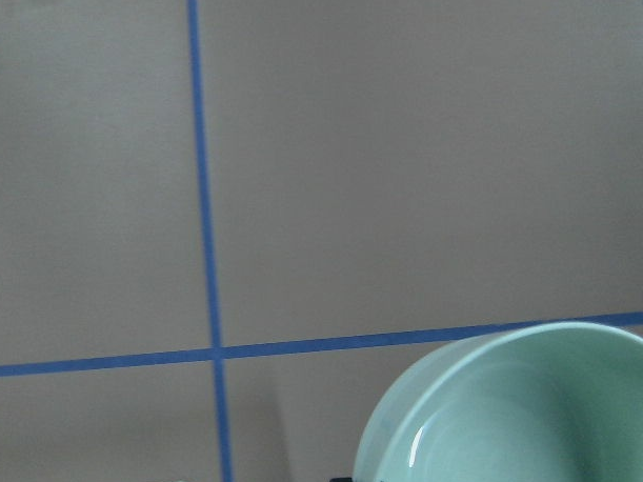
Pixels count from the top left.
**please estimate depth for pixel (298,453)
Answer in cm. Roughly is fine.**
about 39 centimetres

**From the camera's viewpoint, is pixel (465,53) closer in than pixel (118,16)? (yes/no)**
yes

**How far back from the lens is pixel (65,55)? Answer in cm. Roughly is fine.**
about 49 centimetres

**How far away does pixel (13,68) sit from the point where this was shot? Answer in cm. Roughly is fine.**
about 50 centimetres

**From where this photo was taken, how far away is pixel (142,47)? Answer in cm. Roughly is fine.**
about 48 centimetres

